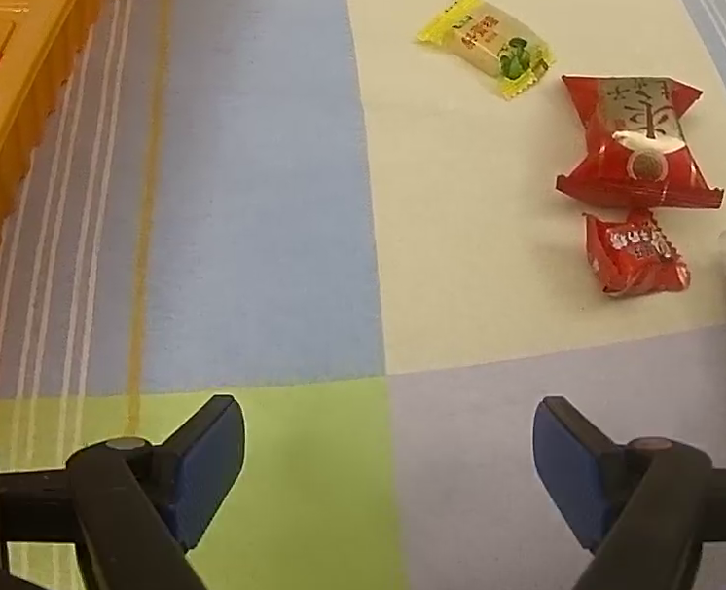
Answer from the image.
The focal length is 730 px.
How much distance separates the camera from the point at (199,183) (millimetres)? ~228 mm
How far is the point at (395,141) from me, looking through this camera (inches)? ~9.4 in
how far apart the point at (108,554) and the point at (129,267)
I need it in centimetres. ~15.1 cm
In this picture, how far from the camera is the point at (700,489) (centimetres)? ~8.5 cm
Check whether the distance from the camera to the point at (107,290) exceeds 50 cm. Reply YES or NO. NO
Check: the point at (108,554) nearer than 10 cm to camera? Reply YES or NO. YES
